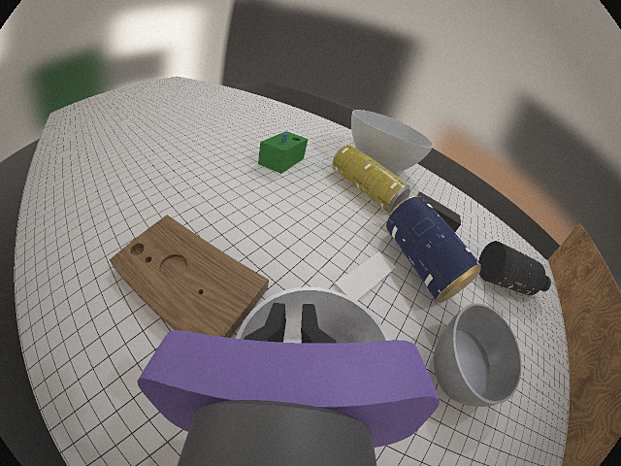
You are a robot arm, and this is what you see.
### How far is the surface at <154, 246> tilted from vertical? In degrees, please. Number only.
90

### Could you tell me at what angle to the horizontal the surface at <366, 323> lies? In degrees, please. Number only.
68

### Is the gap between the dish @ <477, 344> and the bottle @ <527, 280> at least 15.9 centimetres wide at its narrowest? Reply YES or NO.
NO

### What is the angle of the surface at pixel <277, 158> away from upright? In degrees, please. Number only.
0

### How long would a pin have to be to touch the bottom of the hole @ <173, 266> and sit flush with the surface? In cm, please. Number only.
0.4

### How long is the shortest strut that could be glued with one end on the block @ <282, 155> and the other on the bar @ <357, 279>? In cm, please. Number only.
19.4

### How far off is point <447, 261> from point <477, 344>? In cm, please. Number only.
11.1

